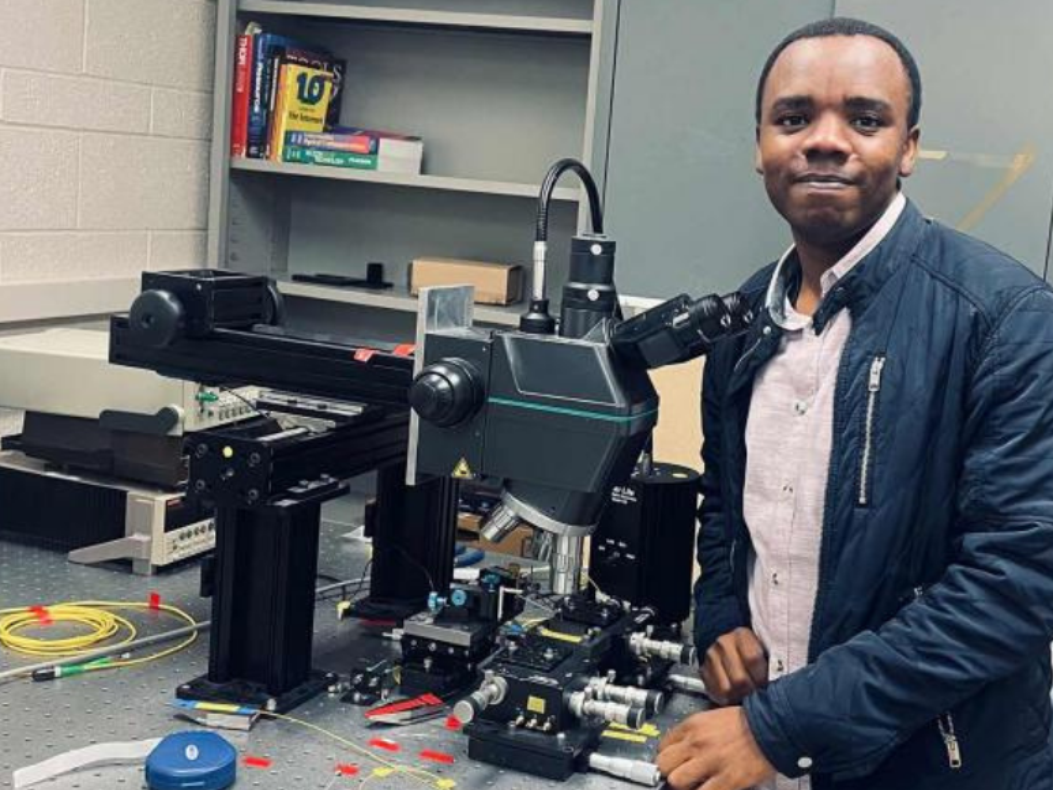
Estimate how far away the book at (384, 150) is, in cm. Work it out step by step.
Edge pixels: (334, 134), (424, 143)
Actual span ~ 21.7 cm
Span in the image = sqrt((424 - 334)**2 + (143 - 134)**2) = 90 px
Focal length ~ 1200 px
Depth = focal length * actual span / span in the image = 1200 * 21.7 / 90 = 289.3 cm
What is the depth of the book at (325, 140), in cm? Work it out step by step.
Edge pixels: (284, 138), (378, 143)
Actual span ~ 22.2 cm
Span in the image = sqrt((378 - 284)**2 + (143 - 138)**2) = 94 px
Depth = focal length * actual span / span in the image = 1200 * 22.2 / 94 = 283.4 cm
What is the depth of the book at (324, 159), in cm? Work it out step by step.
Edge pixels: (283, 153), (378, 162)
Actual span ~ 22.6 cm
Span in the image = sqrt((378 - 283)**2 + (162 - 153)**2) = 95 px
Depth = focal length * actual span / span in the image = 1200 * 22.6 / 95 = 285.5 cm
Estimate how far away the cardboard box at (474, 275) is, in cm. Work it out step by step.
Edge pixels: (407, 275), (522, 288)
Actual span ~ 27.1 cm
Span in the image = sqrt((522 - 407)**2 + (288 - 275)**2) = 116 px
Depth = focal length * actual span / span in the image = 1200 * 27.1 / 116 = 280.3 cm
